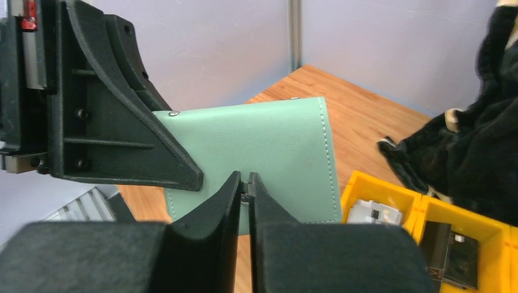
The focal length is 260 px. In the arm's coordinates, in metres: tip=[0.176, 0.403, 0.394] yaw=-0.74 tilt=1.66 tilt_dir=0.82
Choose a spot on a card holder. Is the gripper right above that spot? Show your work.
Card holder: at (267, 138)
Spot straight below the gripper: (246, 179)
Error right in the image ~ 0.014 m
Error up in the image ~ 0.011 m
Image right, in the arm's axes = (cos(yaw), sin(yaw)) = (cos(-0.74), sin(-0.74)) = (0.738, -0.674)
Image up, in the arm's axes = (-sin(yaw), cos(yaw)) = (0.674, 0.738)
Move = error right * image right + error up * image up = 0.014 * (0.738, -0.674) + 0.011 * (0.674, 0.738) = (0.018, -0.001) m
Target = tip + move = (0.176, 0.403) + (0.018, -0.001) = (0.194, 0.402) m
Length of the move = sqrt(0.018**2 + (-0.001)**2) = 0.018 m
Lined up (within 0.02 m)? 0.018 < 0.02, so yes
